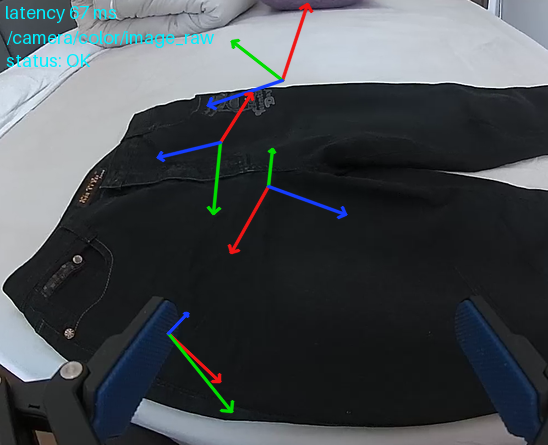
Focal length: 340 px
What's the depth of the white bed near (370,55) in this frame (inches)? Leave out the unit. 24.0
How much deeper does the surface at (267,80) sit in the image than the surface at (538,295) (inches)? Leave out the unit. 14.5
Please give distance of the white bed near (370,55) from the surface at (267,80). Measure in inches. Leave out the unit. 9.0
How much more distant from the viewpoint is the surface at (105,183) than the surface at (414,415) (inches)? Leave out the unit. 9.1
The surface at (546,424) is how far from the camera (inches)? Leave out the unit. 1.6
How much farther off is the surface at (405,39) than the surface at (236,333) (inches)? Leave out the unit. 17.4
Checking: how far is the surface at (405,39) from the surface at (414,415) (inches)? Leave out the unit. 30.9
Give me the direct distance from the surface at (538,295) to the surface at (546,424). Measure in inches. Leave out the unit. 8.9
